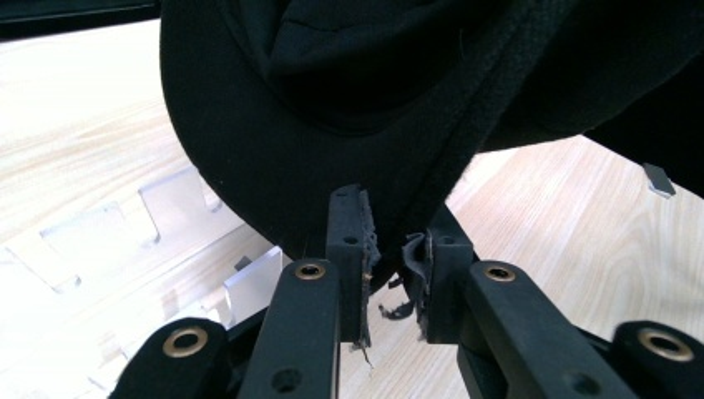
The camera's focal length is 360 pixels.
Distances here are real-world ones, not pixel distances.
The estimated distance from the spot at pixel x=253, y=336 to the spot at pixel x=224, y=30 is 15 centimeters.
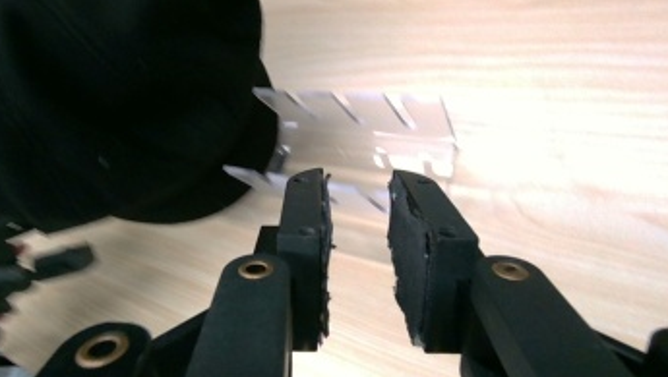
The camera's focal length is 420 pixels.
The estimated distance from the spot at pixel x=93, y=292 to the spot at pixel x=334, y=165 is 27 centimeters.
